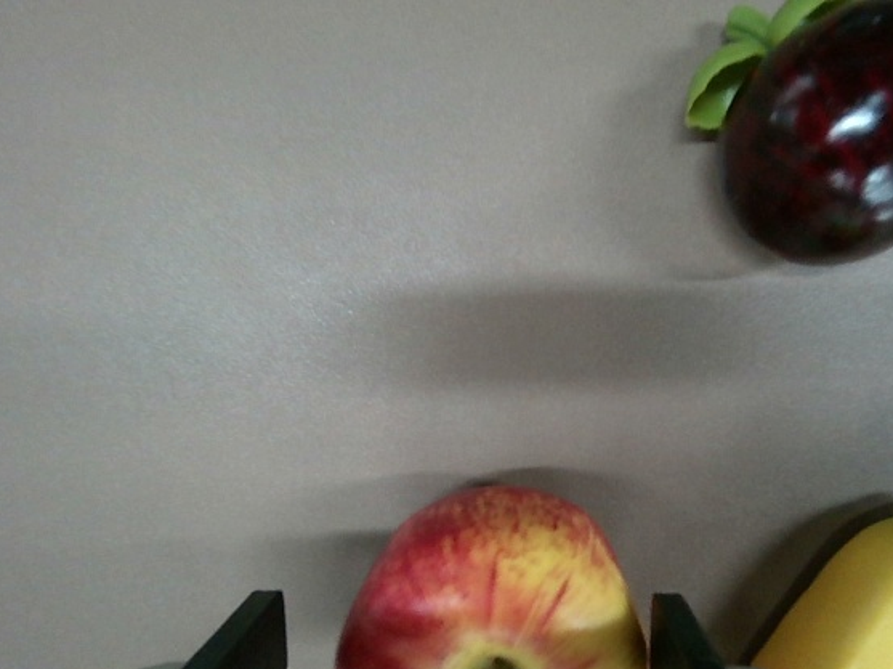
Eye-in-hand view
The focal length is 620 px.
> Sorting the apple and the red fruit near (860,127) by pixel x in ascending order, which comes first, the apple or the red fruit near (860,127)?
the apple
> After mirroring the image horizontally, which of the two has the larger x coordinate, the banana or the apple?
the apple
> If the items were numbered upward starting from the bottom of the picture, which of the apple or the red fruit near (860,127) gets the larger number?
the red fruit
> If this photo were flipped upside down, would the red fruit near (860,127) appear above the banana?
no
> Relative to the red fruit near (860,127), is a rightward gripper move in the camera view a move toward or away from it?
toward
